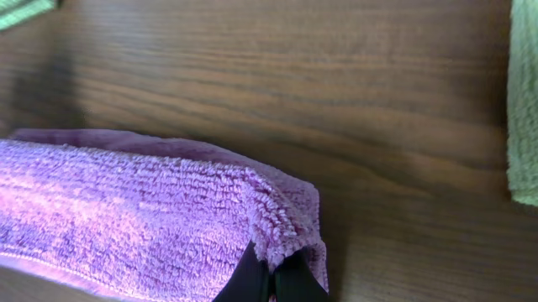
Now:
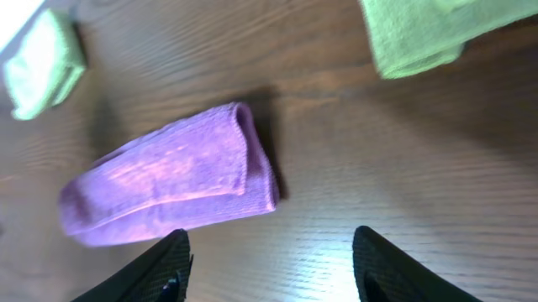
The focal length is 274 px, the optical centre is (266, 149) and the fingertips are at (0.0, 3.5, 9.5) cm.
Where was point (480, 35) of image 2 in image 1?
out of view
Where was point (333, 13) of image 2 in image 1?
[448, 93]
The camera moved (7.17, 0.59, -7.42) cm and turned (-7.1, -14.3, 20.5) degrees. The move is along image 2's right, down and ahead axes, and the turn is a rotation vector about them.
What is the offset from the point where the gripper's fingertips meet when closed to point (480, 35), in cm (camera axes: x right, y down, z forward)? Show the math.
In image 1: out of view, so can't triangulate
Depth ~ 14.9 cm
Right of the camera ~ 11.8 cm
Down from the camera ~ -6.3 cm
Offset = (right, down, depth) - fingertips = (11.8, -6.3, 14.9) - (0.0, 3.5, 9.5) = (11.8, -9.8, 5.4) cm
Between the fingers? no
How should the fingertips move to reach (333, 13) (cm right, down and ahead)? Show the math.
In image 1: (448, 93)
Lens distortion: small
Without the rotation = (448, 93) rotated by (7.1, 14.3, -20.5) degrees = (531, -54)
Parallax in x = 531 - 333 = 198 px
Pixels from centre = 531 - 266 = 265 px
Depth = (focal length * move right - pixels from centre * move ahead) / parallax = (274 * 7.17 - 265 * (-7.42)) / 198 = (1964.58 - (-1966.3)) / 198 = 3930.88 / 198 = 19.9 cm
Right of the camera = (x - centre x) * depth / focal length = (333 - 266) * 19.9 / 274 = 4.9 cm
Down from the camera = (y - centre y) * depth / focal length = (13 - 149) * 19.9 / 274 = -9.9 cm
Offset = (right, down, depth) - fingertips = (4.9, -9.9, 19.9) - (0.0, 3.5, 9.5) = (4.9, -13.4, 10.4) cm
Between the fingers? no
